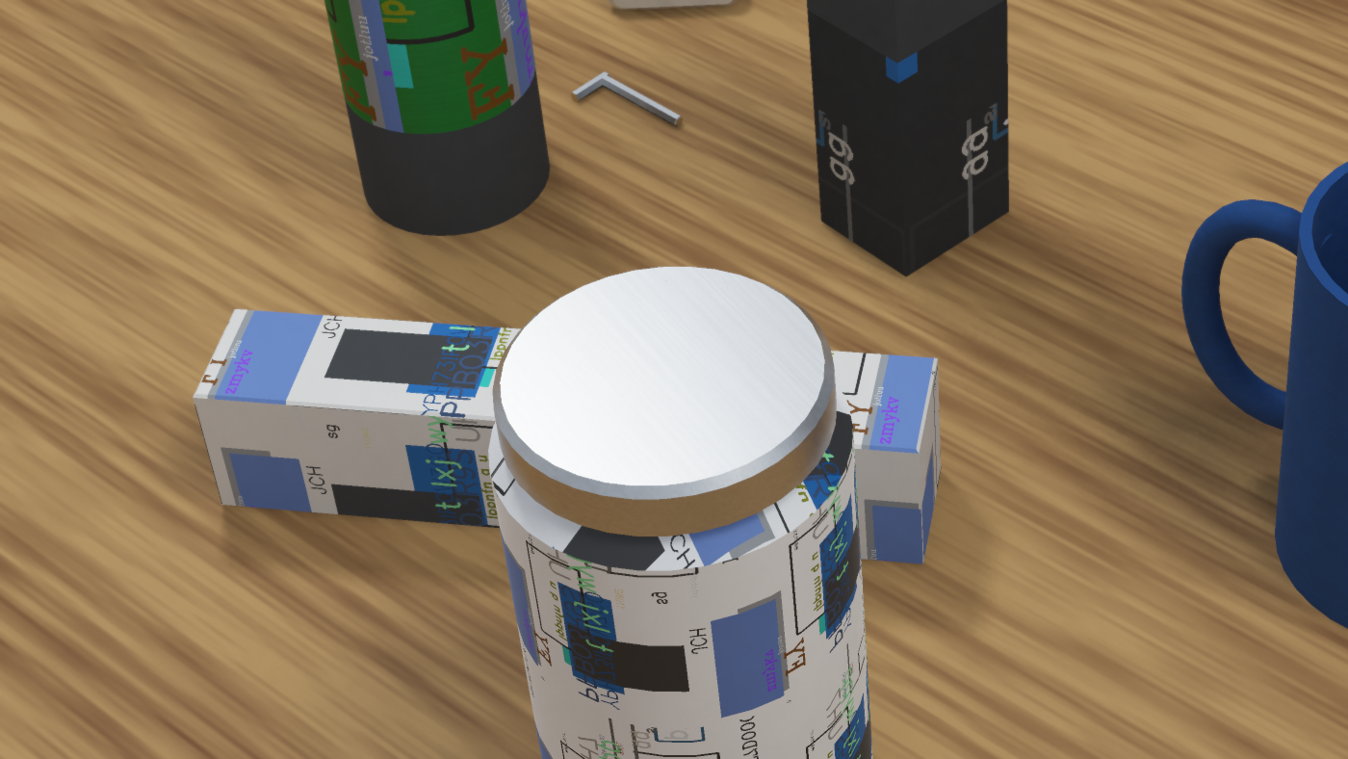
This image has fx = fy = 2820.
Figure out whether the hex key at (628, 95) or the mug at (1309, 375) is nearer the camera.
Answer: The mug.
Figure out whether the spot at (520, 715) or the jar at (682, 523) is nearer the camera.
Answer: The jar at (682, 523).
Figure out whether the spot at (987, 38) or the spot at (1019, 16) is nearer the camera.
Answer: The spot at (987, 38).
